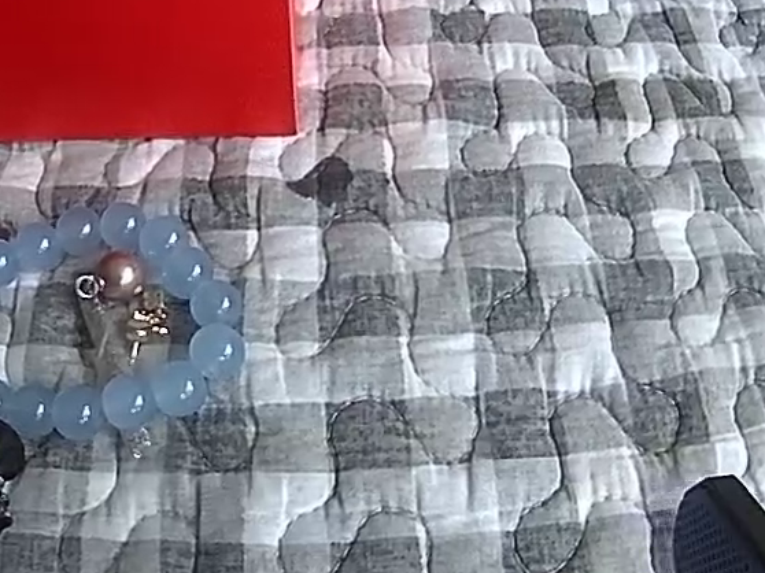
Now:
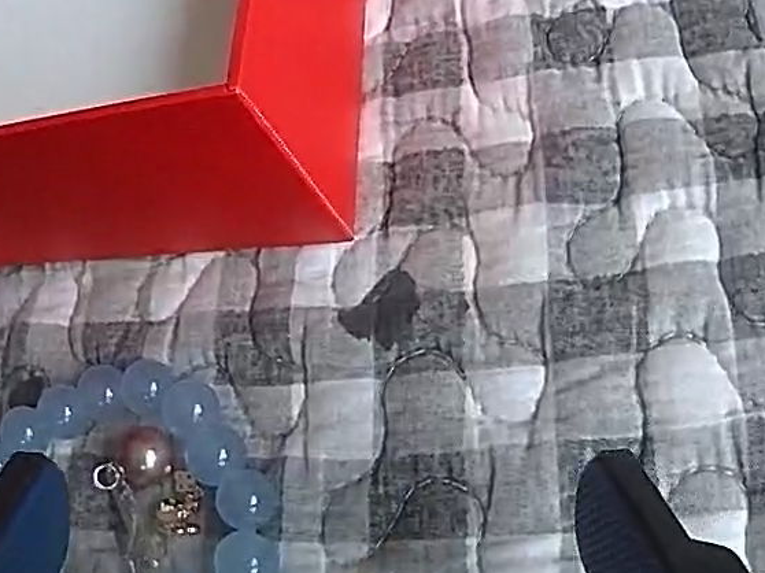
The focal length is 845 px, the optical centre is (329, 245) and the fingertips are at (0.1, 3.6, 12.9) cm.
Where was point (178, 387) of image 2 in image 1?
[153, 224]
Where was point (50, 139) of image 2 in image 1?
out of view
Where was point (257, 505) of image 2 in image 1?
[227, 307]
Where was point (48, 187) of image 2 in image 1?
[48, 62]
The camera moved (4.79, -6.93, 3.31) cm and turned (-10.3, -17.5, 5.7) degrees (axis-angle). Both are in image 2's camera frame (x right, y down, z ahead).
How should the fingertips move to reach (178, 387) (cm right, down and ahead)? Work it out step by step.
In image 1: (153, 224)
Lens distortion: small
Without the rotation = (153, 224) rotated by (10.3, 17.5, -5.7) degrees = (404, 75)
Disparity in y = 75 - 387 = -312 px
Pixels from centre = 75 - 245 = -170 px
Depth = (focal length * move down - pixels from centre * move ahead) / disparity = (845 * (-6.93) - (-170) * 3.31) / (-312) = (-5855.85 - (-562.7)) / (-312) = -5293.15 / (-312) = 17.0 cm
Right of the camera = (x - centre x) * depth / focal length = (178 - 329) * 17.0 / 845 = -3.0 cm
Down from the camera = (y - centre y) * depth / focal length = (387 - 245) * 17.0 / 845 = 2.9 cm
Offset = (right, down, depth) - fingertips = (-3.0, 2.9, 17.0) - (0.1, 3.6, 12.9) = (-3.1, -0.7, 4.1) cm
Between the fingers? no
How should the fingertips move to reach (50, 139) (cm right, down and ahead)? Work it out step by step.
In image 1: out of view, so can't triangulate
Depth by eye ≈ 13.9 cm
Right of the camera ≈ -4.8 cm
Down from the camera ≈ -1.8 cm
Offset = (right, down, depth) - fingertips = (-4.8, -1.8, 13.9) - (0.1, 3.6, 12.9) = (-4.9, -5.4, 1.0) cm
Between the fingers? no
